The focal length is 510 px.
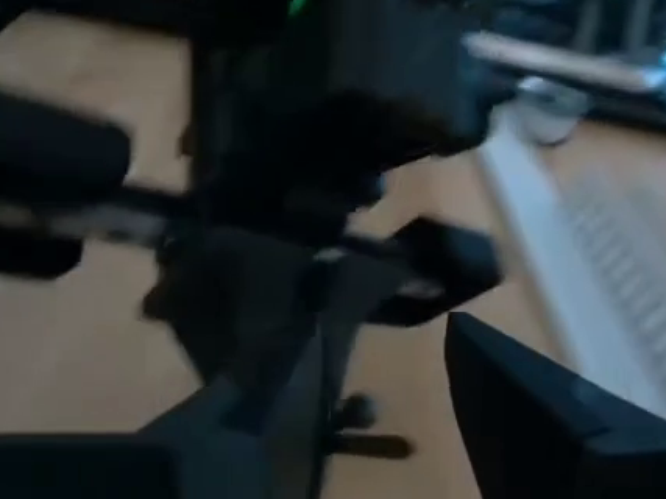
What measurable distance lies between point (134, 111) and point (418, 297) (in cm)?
28.5

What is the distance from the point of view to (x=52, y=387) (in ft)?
0.76

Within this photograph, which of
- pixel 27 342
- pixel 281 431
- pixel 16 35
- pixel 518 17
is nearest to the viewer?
pixel 281 431

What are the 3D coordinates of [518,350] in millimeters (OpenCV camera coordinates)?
(31, 17, 85)

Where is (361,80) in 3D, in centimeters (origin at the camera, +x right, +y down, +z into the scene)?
(0.7, -4.3, 12.8)

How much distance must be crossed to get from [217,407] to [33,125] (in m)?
0.09

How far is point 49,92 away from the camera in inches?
15.23

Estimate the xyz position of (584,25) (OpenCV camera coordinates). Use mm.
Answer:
(936, -834, 1870)

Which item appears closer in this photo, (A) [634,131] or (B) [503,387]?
(B) [503,387]

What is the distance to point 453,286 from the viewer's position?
20.7 cm

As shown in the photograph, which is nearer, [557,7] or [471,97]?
[471,97]

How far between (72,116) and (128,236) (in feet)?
0.13

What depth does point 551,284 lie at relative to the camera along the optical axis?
0.34 m

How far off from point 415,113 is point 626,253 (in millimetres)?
319

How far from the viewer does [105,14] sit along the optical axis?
47.5 centimetres

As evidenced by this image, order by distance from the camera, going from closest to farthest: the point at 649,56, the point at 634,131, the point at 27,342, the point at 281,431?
the point at 281,431 < the point at 27,342 < the point at 634,131 < the point at 649,56

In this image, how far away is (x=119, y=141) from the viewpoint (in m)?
0.13

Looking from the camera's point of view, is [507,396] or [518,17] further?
[518,17]

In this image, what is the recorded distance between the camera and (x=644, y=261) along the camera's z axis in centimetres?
38.2

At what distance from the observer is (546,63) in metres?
0.61

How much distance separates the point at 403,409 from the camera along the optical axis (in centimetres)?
26.2

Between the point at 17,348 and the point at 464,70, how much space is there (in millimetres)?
233

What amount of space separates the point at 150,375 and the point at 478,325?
19.4 centimetres
